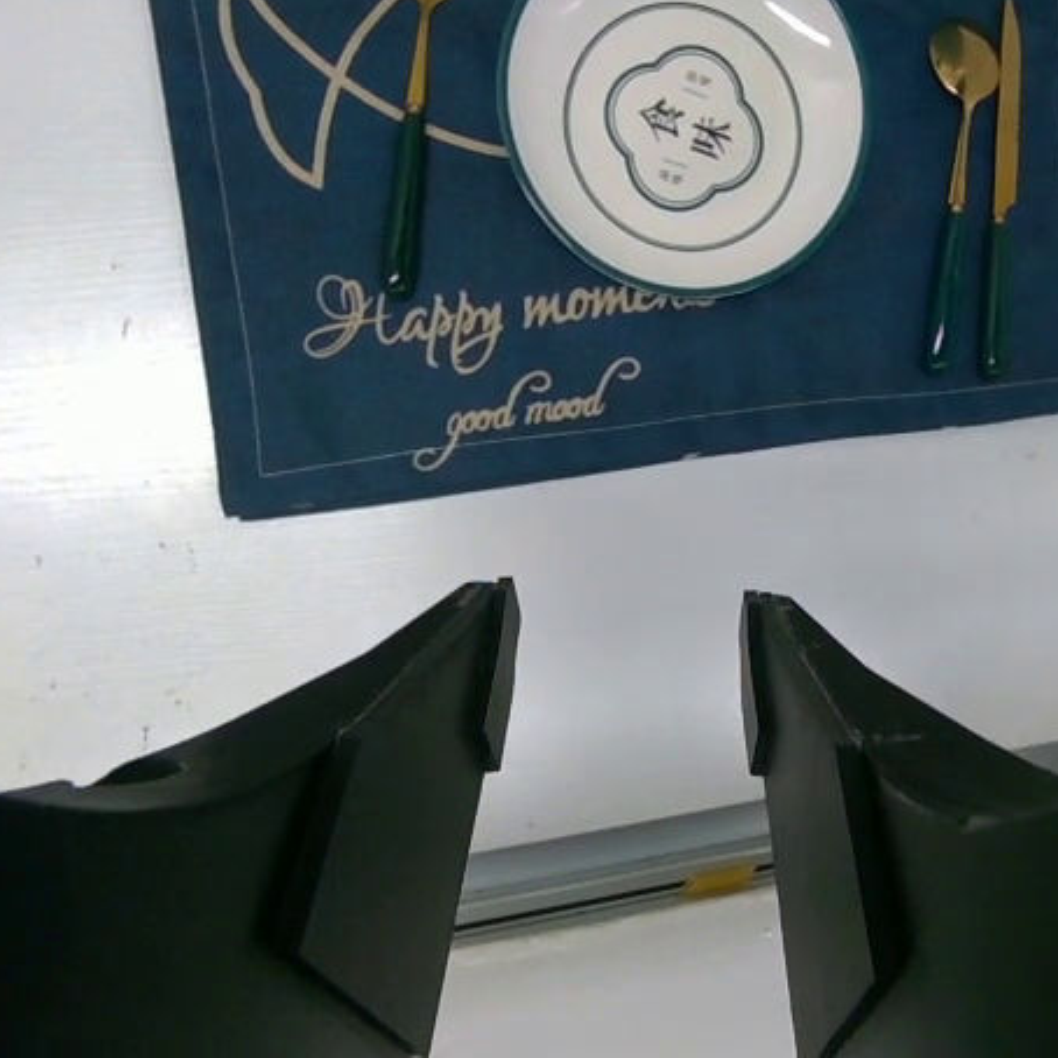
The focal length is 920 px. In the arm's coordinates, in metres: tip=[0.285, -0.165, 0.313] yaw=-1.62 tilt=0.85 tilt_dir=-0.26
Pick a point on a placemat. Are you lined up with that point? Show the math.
Placemat: at (523, 369)
Spot straight below the gripper: (503, 508)
Error right in the picture ≈ 0.009 m
Error up in the picture ≈ 0.067 m
Picture right, in the arm's axes = (cos(yaw), sin(yaw)) = (cos(-1.62), sin(-1.62)) = (-0.049, -0.999)
Picture up, in the arm's axes = (-sin(yaw), cos(yaw)) = (0.999, -0.049)
Move = error right × picture right + error up × picture up = 0.009 × (-0.049, -0.999) + 0.067 × (0.999, -0.049) = (0.066, -0.012) m
Target = tip + move = (0.285, -0.165) + (0.066, -0.012) = (0.351, -0.177) m
Length of the move = √(0.066² + (-0.012)²) = 0.067 m
Lined up (within 0.02 m)? 0.067 ≥ 0.02, so no
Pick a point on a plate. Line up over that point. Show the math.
Plate: at (683, 108)
Spot straight below the gripper: (503, 508)
Error right in the picture ≈ 0.085 m
Error up in the picture ≈ 0.193 m
Picture right, in the arm's axes = (cos(yaw), sin(yaw)) = (cos(-1.62), sin(-1.62)) = (-0.049, -0.999)
Picture up, in the arm's axes = (-sin(yaw), cos(yaw)) = (0.999, -0.049)
Move = error right × picture right + error up × picture up = 0.085 × (-0.049, -0.999) + 0.193 × (0.999, -0.049) = (0.189, -0.094) m
Target = tip + move = (0.285, -0.165) + (0.189, -0.094) = (0.474, -0.259) m
Length of the move = √(0.189² + (-0.094)²) = 0.211 m
Already lined up (within 0.02 m)? 0.211 ≥ 0.02, so no
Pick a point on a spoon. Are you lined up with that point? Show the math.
Spoon: at (963, 57)
Spot straight below the gripper: (503, 508)
Error right in the picture ≈ 0.232 m
Error up in the picture ≈ 0.234 m
Picture right, in the arm's axes = (cos(yaw), sin(yaw)) = (cos(-1.62), sin(-1.62)) = (-0.049, -0.999)
Picture up, in the arm's axes = (-sin(yaw), cos(yaw)) = (0.999, -0.049)
Move = error right × picture right + error up × picture up = 0.232 × (-0.049, -0.999) + 0.234 × (0.999, -0.049) = (0.222, -0.243) m
Target = tip + move = (0.285, -0.165) + (0.222, -0.243) = (0.507, -0.408) m
Length of the move = √(0.222² + (-0.243)²) = 0.329 m
Lined up (within 0.02 m)? 0.329 ≥ 0.02, so no
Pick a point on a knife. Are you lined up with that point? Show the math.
Knife: at (1010, 108)
Spot straight below the gripper: (503, 508)
Error right in the picture ≈ 0.260 m
Error up in the picture ≈ 0.211 m
Picture right, in the arm's axes = (cos(yaw), sin(yaw)) = (cos(-1.62), sin(-1.62)) = (-0.049, -0.999)
Picture up, in the arm's axes = (-sin(yaw), cos(yaw)) = (0.999, -0.049)
Move = error right × picture right + error up × picture up = 0.260 × (-0.049, -0.999) + 0.211 × (0.999, -0.049) = (0.198, -0.270) m
Target = tip + move = (0.285, -0.165) + (0.198, -0.270) = (0.483, -0.435) m
Length of the move = √(0.198² + (-0.270)²) = 0.335 m
Lined up (within 0.02 m)? 0.335 ≥ 0.02, so no
